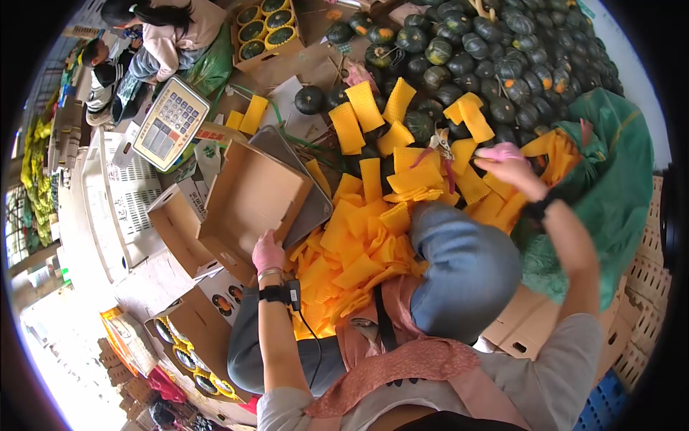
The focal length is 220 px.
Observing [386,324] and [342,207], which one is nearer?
[386,324]

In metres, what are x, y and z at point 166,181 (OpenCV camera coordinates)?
(-0.807, -0.173, 0.777)

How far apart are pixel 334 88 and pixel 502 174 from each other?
531 mm

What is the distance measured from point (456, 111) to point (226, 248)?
0.806 meters

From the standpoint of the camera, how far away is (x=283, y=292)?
0.436m

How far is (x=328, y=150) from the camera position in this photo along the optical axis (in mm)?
666

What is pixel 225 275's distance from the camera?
0.682 metres

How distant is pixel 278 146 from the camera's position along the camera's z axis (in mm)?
583

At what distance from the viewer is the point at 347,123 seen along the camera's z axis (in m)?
0.563

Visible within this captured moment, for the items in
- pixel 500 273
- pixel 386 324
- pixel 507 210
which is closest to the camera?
pixel 500 273

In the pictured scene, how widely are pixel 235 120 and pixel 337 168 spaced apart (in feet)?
1.361

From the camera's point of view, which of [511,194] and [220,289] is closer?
[511,194]

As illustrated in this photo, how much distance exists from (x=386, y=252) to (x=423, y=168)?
0.234 meters

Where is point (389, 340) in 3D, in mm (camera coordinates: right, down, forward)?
(105, 256, 404)

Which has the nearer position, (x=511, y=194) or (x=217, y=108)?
(x=511, y=194)

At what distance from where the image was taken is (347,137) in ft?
1.885

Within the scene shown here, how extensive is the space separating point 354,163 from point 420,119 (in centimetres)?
22.8

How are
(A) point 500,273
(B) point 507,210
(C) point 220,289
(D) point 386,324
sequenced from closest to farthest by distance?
(A) point 500,273 → (D) point 386,324 → (B) point 507,210 → (C) point 220,289

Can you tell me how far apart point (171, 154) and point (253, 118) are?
324mm

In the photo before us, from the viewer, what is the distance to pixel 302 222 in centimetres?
62.7

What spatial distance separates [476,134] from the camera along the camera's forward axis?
19.88 inches

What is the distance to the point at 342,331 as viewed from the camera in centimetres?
52.6

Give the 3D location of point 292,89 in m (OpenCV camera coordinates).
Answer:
(-0.155, -0.422, 0.622)
